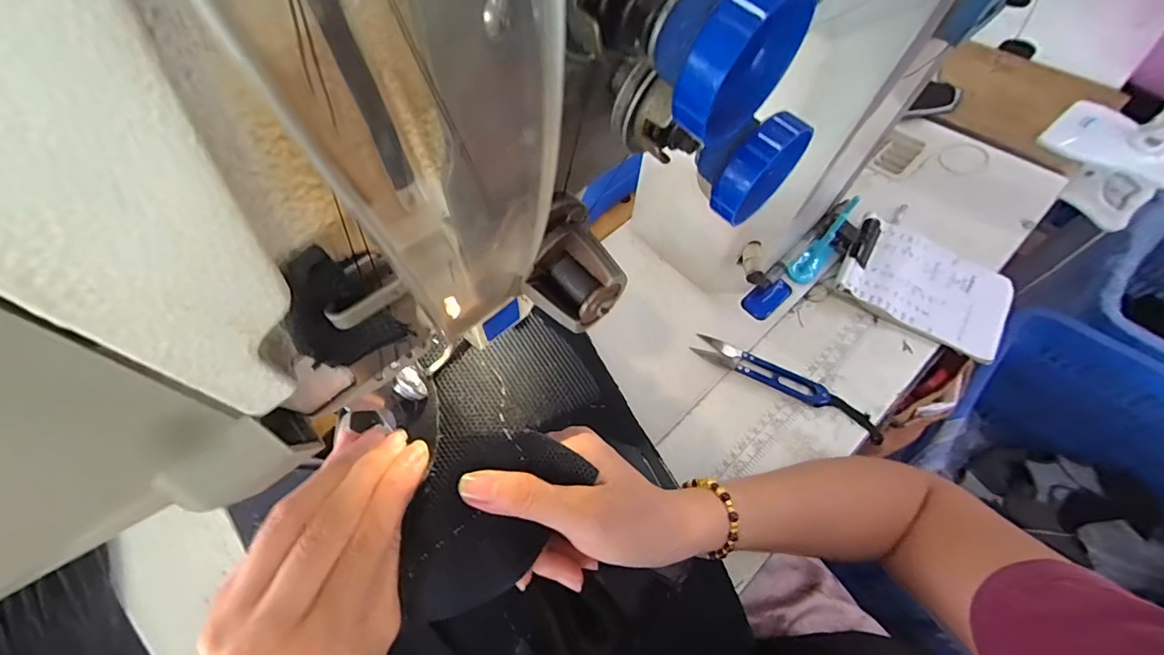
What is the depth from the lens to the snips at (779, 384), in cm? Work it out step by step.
Edge pixels: (698, 337), (878, 428)
Physical span across the line of sight ≈ 17.5 cm
Span in the image = √((878 - 698)² + (428 - 337)²) = 202 px
Focal length ≈ 490 px
Distance from the camera = focal length · physical span / span in the image = 490 · 17.5 / 202 = 42.5 cm
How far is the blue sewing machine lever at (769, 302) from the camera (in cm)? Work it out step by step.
Edge pixels: (748, 314), (784, 280)
Physical span across the line of sight ≈ 4.8 cm
Span in the image = √((784 - 748)² + (314 - 280)²) = 50 px
Distance from the camera = focal length · physical span / span in the image = 490 · 4.8 / 50 = 47.0 cm
